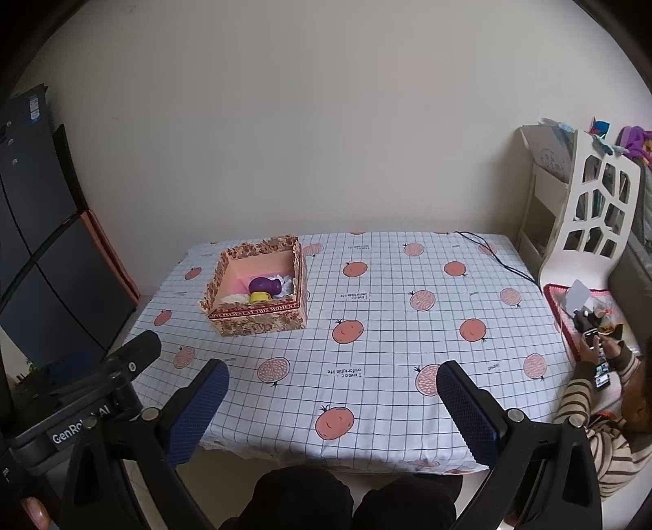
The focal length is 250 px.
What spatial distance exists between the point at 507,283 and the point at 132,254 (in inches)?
73.26

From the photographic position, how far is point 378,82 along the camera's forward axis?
546mm

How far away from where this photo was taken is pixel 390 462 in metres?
0.348

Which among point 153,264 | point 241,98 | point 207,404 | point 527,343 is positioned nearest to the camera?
point 207,404

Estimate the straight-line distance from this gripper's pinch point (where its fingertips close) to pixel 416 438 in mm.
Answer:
355

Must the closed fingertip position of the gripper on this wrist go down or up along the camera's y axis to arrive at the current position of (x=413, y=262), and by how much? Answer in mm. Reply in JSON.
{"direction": "up", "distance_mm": 106}

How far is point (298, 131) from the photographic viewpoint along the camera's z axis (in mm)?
690

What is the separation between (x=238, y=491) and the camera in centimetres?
65.9

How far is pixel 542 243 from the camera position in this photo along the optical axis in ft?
2.234

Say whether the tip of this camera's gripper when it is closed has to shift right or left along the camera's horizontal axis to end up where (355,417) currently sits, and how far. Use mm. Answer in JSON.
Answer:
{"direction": "right", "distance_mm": 46}

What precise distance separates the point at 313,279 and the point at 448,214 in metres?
0.535

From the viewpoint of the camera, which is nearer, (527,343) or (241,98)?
(527,343)

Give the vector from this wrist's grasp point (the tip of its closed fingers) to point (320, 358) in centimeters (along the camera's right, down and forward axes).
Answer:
(-2.0, 11.6, 38.4)

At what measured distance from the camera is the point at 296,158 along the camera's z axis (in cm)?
75.8

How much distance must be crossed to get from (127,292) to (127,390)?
1.839 metres

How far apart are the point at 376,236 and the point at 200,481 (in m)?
1.183

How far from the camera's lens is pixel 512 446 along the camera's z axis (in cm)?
5.0

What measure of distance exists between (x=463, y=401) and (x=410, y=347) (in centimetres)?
44.1

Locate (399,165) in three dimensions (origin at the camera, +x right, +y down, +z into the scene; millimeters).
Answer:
(225, -391, 721)

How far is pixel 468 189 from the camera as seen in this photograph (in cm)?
72.1

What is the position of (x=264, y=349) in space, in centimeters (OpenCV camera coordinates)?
(-14.9, 14.4, 54.8)

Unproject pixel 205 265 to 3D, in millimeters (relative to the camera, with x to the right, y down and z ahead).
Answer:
(-460, -79, 847)

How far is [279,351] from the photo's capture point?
0.541 metres

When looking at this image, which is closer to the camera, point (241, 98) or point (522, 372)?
point (522, 372)

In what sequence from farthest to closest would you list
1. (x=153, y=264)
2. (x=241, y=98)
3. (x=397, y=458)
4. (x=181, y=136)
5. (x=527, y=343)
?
1. (x=153, y=264)
2. (x=181, y=136)
3. (x=241, y=98)
4. (x=527, y=343)
5. (x=397, y=458)

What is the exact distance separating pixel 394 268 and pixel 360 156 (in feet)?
1.235

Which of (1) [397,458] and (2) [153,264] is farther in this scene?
(2) [153,264]
